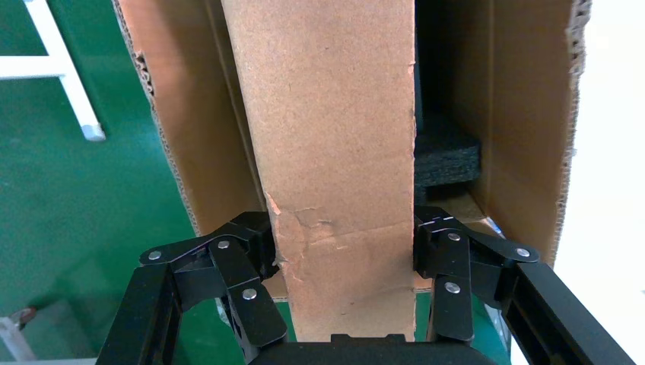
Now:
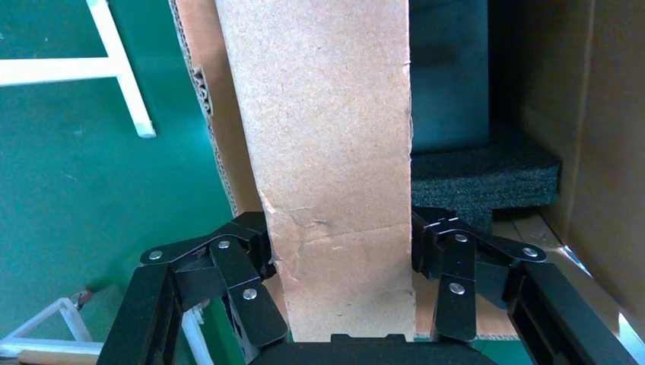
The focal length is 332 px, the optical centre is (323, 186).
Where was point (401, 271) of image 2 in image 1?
moved
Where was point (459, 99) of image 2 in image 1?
hidden
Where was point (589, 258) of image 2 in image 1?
[503, 224]
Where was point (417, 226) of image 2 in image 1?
on the gripper
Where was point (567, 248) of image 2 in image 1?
[488, 218]
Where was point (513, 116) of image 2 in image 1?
[444, 107]
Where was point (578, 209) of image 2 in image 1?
[493, 182]
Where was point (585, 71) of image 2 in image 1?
[490, 62]
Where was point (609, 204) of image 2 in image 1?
[513, 174]
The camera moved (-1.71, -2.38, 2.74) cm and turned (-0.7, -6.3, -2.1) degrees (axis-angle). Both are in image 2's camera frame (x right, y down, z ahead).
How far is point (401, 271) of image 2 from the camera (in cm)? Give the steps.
Match in image 1: it moved, so can't triangulate
Estimated depth ~ 13.3 cm
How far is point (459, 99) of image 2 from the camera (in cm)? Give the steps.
Match in image 1: hidden, so can't triangulate
Estimated depth ~ 41.4 cm
